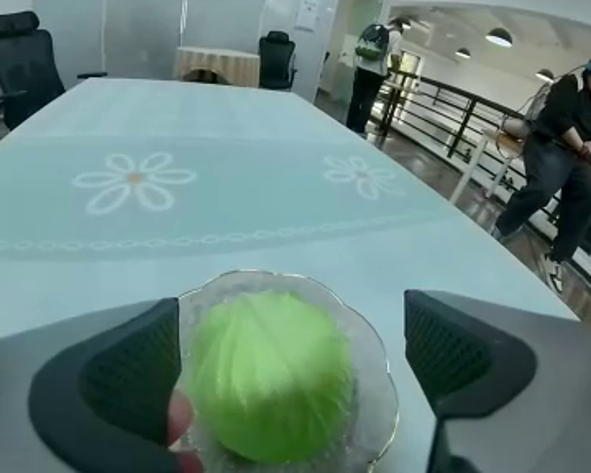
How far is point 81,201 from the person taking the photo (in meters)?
0.235

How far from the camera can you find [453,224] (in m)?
0.373

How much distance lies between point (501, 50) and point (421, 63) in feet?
4.874

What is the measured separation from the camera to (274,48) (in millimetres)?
2709

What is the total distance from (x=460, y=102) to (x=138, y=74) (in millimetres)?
4479

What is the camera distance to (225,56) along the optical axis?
1.993m

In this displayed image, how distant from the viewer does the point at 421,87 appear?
128.16 inches

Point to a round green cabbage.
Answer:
[268,375]

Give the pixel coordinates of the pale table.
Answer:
(56, 243)

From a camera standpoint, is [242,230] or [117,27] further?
[117,27]

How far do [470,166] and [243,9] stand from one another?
3.312m

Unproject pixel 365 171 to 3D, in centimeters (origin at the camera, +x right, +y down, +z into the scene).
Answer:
(13.4, -12.0, 45.0)

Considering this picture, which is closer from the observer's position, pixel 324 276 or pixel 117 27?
pixel 324 276

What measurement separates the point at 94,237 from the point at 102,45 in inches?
142.85

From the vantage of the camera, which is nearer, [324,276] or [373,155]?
[324,276]

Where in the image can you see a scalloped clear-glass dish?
(380, 416)

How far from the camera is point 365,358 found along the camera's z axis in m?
0.170

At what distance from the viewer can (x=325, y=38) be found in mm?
3070

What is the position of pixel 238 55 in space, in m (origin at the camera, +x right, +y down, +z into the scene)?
(-0.610, -1.913, 2.143)

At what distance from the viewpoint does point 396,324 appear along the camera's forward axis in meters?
0.221
